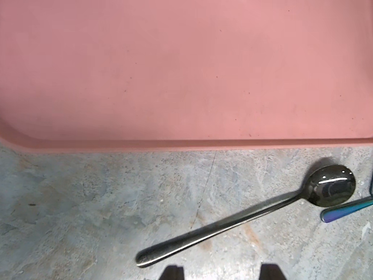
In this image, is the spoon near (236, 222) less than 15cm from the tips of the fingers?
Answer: yes
